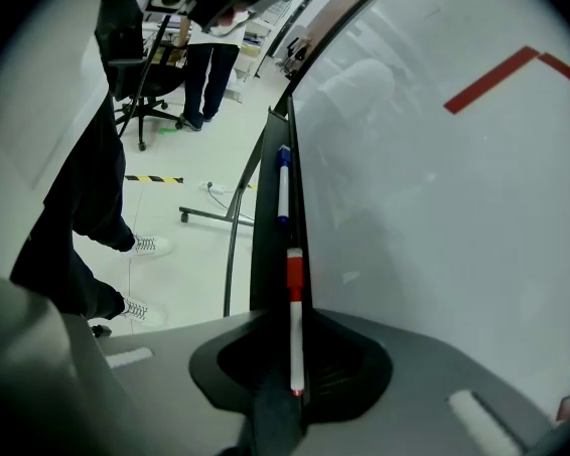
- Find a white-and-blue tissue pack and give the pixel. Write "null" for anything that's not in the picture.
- null
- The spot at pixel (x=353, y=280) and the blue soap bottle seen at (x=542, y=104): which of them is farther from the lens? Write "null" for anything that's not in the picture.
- null
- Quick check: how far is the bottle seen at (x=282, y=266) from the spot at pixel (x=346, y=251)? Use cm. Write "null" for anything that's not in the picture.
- null
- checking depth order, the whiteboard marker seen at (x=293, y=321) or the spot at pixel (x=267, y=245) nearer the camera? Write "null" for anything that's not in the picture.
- The whiteboard marker seen at (x=293, y=321).
